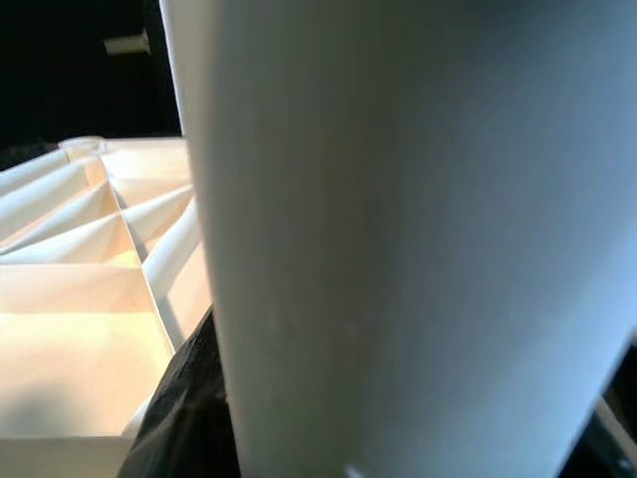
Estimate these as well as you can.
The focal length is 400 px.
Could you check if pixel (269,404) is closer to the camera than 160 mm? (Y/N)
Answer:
Y
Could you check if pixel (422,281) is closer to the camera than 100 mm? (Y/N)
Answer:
Y
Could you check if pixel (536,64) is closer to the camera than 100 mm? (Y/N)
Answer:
Y
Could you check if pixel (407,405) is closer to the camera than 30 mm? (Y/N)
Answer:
N
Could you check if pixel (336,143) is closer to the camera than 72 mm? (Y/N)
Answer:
Y
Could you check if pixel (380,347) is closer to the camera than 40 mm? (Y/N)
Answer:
N
